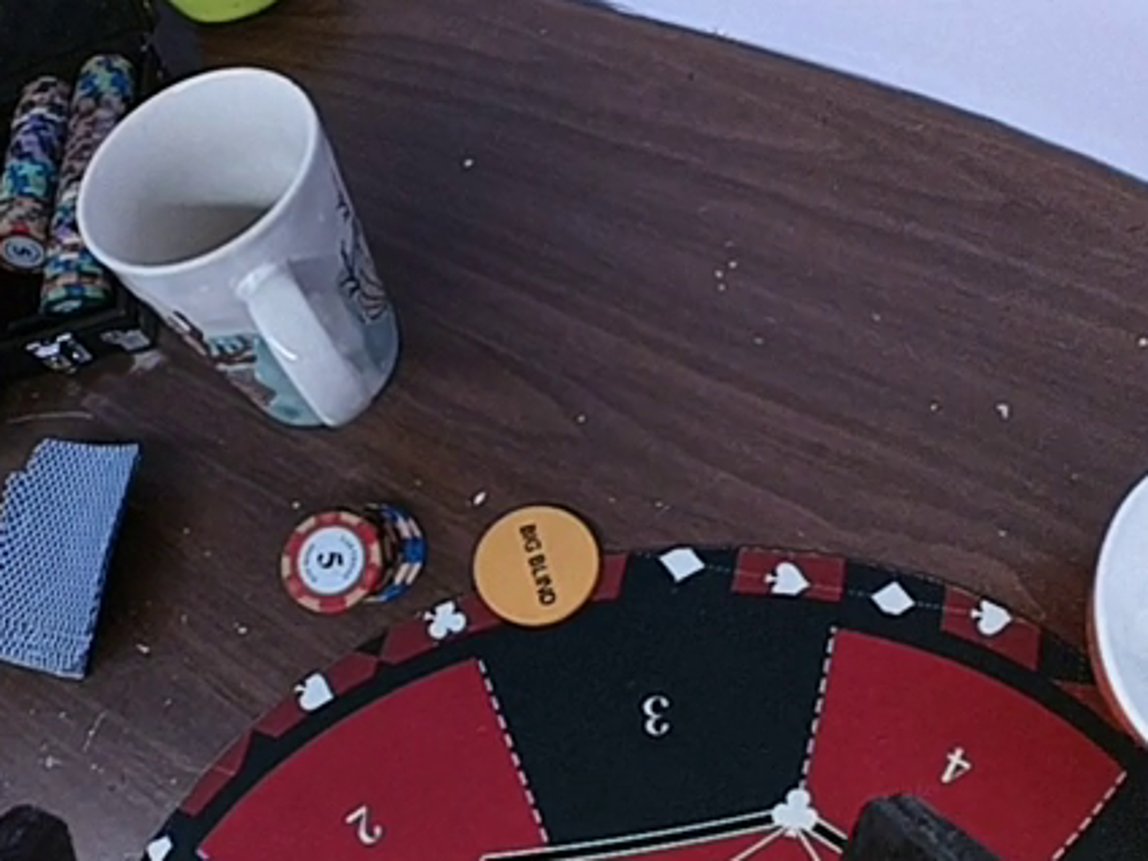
With the gripper camera view in mind, would the white patterned mug be wider than 0.05 m? Answer in JSON. -> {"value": true}
Which direction must the white patterned mug be moved, horizontally, to be centred in the photograph? Answer in JSON. -> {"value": "right"}
